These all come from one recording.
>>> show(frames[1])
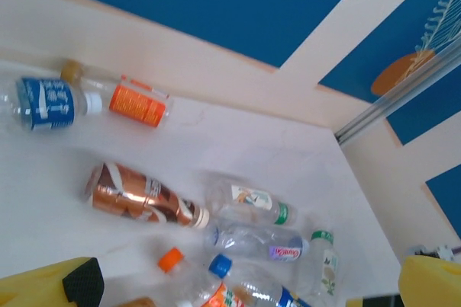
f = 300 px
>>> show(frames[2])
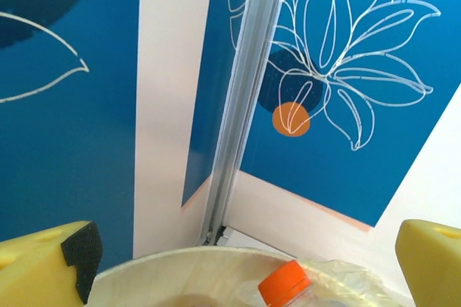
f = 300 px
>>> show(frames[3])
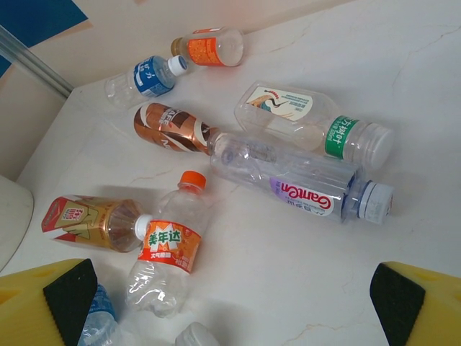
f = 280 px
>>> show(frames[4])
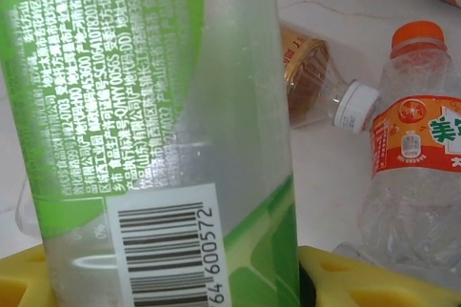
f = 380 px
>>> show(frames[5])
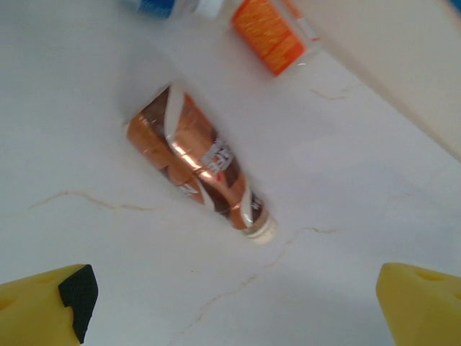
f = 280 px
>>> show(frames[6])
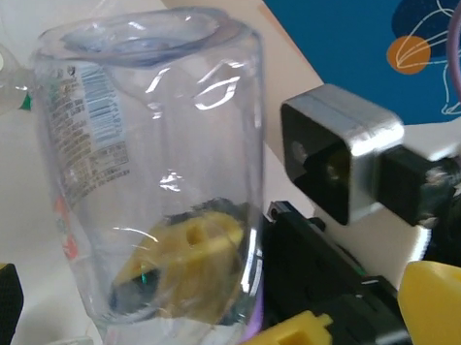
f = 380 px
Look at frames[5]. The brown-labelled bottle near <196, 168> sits 13.1 cm from the gripper's fingertips.
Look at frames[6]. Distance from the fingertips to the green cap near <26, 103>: 30.6 cm.
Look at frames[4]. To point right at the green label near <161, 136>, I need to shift 0.5 cm left and 4.6 cm up.
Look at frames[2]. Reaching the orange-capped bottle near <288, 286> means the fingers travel 2.5 cm right, 9.2 cm down and 4.9 cm forward.
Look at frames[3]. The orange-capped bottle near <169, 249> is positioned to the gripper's left.
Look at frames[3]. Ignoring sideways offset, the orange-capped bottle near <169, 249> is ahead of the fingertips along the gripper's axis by 14.3 cm.
